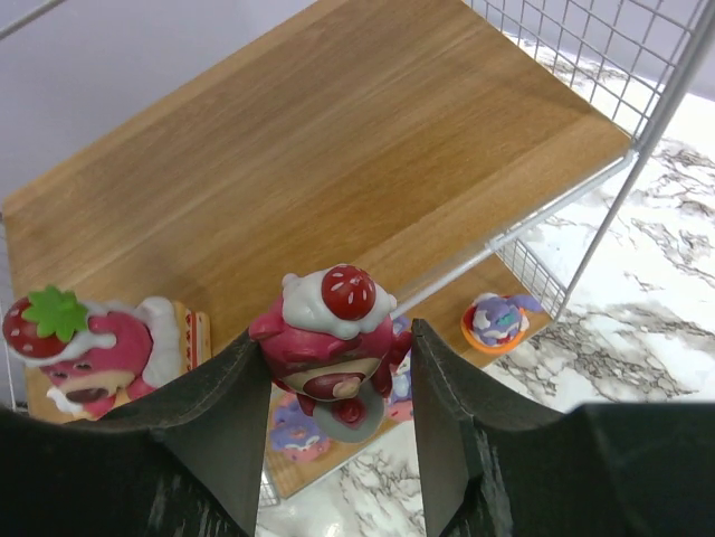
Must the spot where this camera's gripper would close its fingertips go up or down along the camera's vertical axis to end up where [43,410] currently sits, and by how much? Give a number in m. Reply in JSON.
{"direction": "down", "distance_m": 0.044}

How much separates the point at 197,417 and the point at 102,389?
100 mm

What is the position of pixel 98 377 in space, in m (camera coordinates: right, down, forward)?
(-0.088, 0.036, 0.146)

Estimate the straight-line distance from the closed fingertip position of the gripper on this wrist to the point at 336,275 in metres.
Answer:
0.043

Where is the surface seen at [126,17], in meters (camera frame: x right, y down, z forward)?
(-0.215, -0.232, 0.398)

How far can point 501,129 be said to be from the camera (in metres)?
0.197

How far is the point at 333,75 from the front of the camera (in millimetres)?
237

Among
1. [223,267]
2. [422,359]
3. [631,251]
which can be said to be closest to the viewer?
[422,359]

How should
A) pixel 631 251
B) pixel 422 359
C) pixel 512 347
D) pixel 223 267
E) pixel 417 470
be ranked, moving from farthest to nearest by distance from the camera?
pixel 631 251 > pixel 417 470 > pixel 512 347 > pixel 223 267 > pixel 422 359

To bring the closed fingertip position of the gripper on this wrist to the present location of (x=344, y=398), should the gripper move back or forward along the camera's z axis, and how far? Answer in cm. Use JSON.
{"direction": "back", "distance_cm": 1.8}

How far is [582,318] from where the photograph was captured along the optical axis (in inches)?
15.71

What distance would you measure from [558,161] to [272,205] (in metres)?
0.130

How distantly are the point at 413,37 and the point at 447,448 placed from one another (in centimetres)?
22.0

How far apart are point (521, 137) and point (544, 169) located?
0.020 m

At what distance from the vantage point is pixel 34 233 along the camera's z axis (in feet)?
0.809

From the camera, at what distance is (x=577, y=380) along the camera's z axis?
37.9 centimetres

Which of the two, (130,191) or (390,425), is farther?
(390,425)

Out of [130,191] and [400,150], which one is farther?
[130,191]

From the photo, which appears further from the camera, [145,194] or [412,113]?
[145,194]

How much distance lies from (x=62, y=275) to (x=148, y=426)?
210mm

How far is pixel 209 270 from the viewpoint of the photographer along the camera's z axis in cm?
20.6

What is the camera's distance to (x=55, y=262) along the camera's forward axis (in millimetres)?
233

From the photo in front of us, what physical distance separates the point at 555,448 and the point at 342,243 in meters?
0.156

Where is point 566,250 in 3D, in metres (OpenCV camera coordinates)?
(0.202, -0.020, 0.427)

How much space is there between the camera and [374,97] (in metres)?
0.223

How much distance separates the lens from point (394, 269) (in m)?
0.183

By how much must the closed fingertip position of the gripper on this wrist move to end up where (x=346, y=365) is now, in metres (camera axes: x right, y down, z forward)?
(0.002, 0.006, -0.027)
